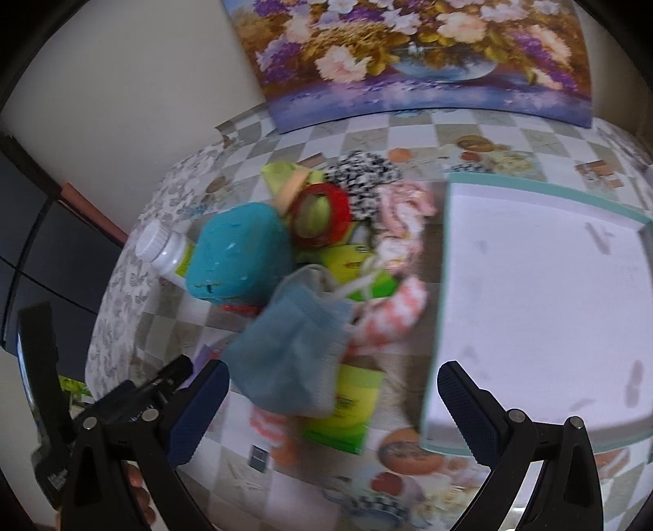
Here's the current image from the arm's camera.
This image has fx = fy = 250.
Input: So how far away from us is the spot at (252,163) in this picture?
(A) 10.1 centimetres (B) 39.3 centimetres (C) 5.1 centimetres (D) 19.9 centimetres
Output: (B) 39.3 centimetres
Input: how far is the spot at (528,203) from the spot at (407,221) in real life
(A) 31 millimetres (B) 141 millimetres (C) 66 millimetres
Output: (B) 141 millimetres
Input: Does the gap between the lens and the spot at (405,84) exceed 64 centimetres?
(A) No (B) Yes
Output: (A) No
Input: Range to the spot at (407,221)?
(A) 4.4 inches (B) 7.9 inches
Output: (B) 7.9 inches
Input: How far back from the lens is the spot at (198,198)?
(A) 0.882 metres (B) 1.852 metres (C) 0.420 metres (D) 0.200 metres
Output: (C) 0.420 metres
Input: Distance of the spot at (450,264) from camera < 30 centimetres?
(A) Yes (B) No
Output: (A) Yes
